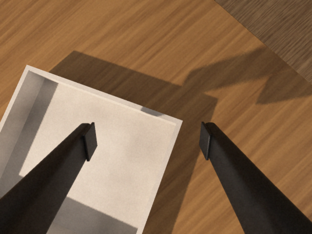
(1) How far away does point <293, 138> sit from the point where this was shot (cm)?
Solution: About 14.6 centimeters.
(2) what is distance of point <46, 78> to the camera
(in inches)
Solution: About 6.6 inches.
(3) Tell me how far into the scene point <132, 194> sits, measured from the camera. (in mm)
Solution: About 148 millimeters.
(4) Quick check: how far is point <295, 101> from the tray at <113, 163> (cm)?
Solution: About 15.6 centimeters.
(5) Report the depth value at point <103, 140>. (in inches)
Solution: About 6.1 inches.
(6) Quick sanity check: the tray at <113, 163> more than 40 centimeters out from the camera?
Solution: No.
